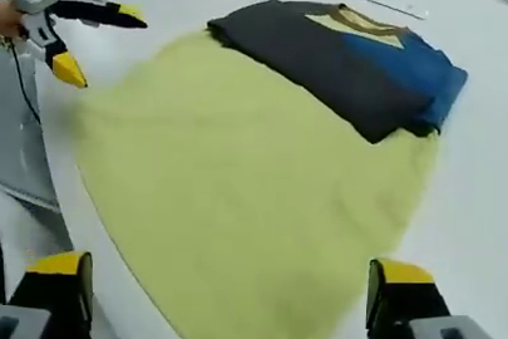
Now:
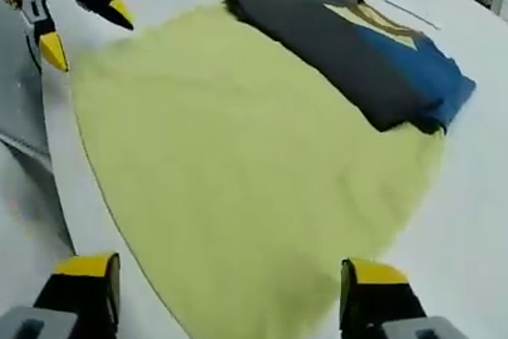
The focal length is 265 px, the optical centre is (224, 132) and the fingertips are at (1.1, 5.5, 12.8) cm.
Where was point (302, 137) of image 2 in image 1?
[295, 160]
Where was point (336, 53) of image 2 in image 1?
[322, 67]
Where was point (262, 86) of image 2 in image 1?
[251, 113]
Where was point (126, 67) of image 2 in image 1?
[118, 107]
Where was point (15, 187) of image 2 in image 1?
[30, 238]
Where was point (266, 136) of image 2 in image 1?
[259, 164]
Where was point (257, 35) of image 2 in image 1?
[242, 59]
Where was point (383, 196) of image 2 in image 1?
[380, 205]
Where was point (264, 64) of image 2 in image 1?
[250, 89]
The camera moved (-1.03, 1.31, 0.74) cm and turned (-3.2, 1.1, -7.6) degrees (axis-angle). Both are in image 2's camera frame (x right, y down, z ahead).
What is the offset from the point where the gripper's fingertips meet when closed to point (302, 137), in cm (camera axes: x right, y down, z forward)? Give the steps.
Same point in image 1: (295, 160)
Lens distortion: small
With the camera's turn undone = (295, 160) rotated by (3.2, -1.1, 7.6) degrees = (286, 154)
Parallax in y = 154 − 137 = 17 px
Pixels from centre = 154 − 132 = 22 px
Depth = (focal length × move down − pixels from centre × move ahead) / parallax = (265 × 1.31 − 22 × 0.74) / 17 = (347.15 − 16.28) / 17 = 330.87 / 17 = 19.5 cm
Right of the camera ≈ 5.9 cm
Down from the camera ≈ 0.4 cm
From the fingertips = (right, down, depth) − fingertips = (5.9, 0.4, 19.5) − (1.1, 5.5, 12.8) = (4.8, -5.1, 6.7) cm
Between the fingers? no
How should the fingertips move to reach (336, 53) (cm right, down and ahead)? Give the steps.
Same point in image 1: (322, 67)
Lens distortion: too large to triangulate
Depth ≈ 25.2 cm
Right of the camera ≈ 11.8 cm
Down from the camera ≈ -8.3 cm
From the fingertips = (right, down, depth) − fingertips = (11.8, -8.3, 25.2) − (1.1, 5.5, 12.8) = (10.7, -13.8, 12.4) cm
Between the fingers? no
